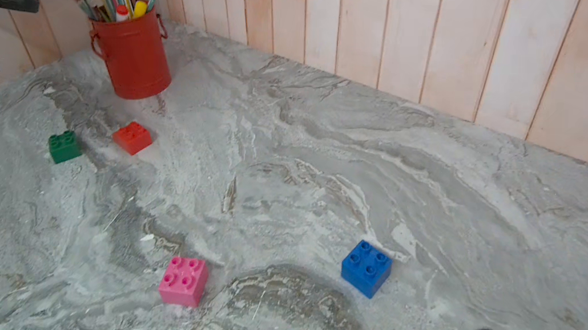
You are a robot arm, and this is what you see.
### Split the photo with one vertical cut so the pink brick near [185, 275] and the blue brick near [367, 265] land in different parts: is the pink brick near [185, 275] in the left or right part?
Left.

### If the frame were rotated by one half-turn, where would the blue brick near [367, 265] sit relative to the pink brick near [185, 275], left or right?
Left.

